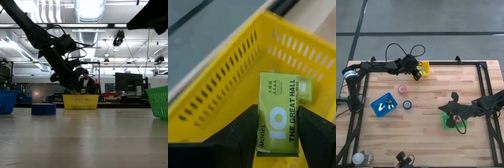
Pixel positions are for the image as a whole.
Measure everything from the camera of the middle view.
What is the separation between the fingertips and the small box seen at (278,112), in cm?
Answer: 1.3 cm.
